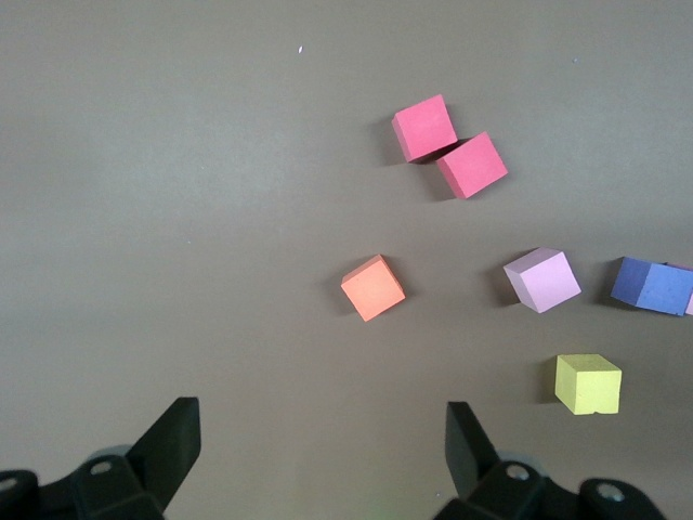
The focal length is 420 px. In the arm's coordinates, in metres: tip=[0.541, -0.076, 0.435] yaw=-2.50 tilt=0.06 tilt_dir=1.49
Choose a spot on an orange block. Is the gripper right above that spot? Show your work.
Orange block: at (371, 286)
Spot straight below the gripper: (353, 273)
Gap right in the image ≈ 0.024 m
Gap up in the image ≈ -0.015 m
Image right, in the arm's axes = (cos(yaw), sin(yaw)) = (cos(-2.50), sin(-2.50)) = (-0.801, -0.598)
Image up, in the arm's axes = (-sin(yaw), cos(yaw)) = (0.598, -0.801)
Move = gap right · image right + gap up · image up = 0.024 · (-0.801, -0.598) + (-0.015) · (0.598, -0.801) = (-0.028, -0.002) m
Target = tip + move = (0.541, -0.076) + (-0.028, -0.002) = (0.513, -0.078) m
Distance to move = √((-0.028)² + (-0.002)²) = 0.028 m
Lined up (within 0.02 m)? 0.028 ≥ 0.02, so no
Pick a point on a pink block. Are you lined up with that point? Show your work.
Pink block: at (425, 130)
Spot straight below the gripper: (353, 273)
Gap right in the image ≈ 0.091 m
Gap up in the image ≈ 0.177 m
Image right, in the arm's axes = (cos(yaw), sin(yaw)) = (cos(-2.50), sin(-2.50)) = (-0.801, -0.598)
Image up, in the arm's axes = (-sin(yaw), cos(yaw)) = (0.598, -0.801)
Move = gap right · image right + gap up · image up = 0.091 · (-0.801, -0.598) + 0.177 · (0.598, -0.801) = (0.033, -0.196) m
Target = tip + move = (0.541, -0.076) + (0.033, -0.196) = (0.574, -0.272) m
Distance to move = √(0.033² + (-0.196)²) = 0.199 m
Lined up (within 0.02 m)? 0.199 ≥ 0.02, so no
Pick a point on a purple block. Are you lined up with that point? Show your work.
Purple block: at (543, 278)
Spot straight below the gripper: (353, 273)
Gap right in the image ≈ 0.241 m
Gap up in the image ≈ -0.009 m
Image right, in the arm's axes = (cos(yaw), sin(yaw)) = (cos(-2.50), sin(-2.50)) = (-0.801, -0.598)
Image up, in the arm's axes = (-sin(yaw), cos(yaw)) = (0.598, -0.801)
Move = gap right · image right + gap up · image up = 0.241 · (-0.801, -0.598) + (-0.009) · (0.598, -0.801) = (-0.198, -0.137) m
Target = tip + move = (0.541, -0.076) + (-0.198, -0.137) = (0.343, -0.213) m
Distance to move = √((-0.198)² + (-0.137)²) = 0.241 m
Lined up (within 0.02 m)? 0.241 ≥ 0.02, so no
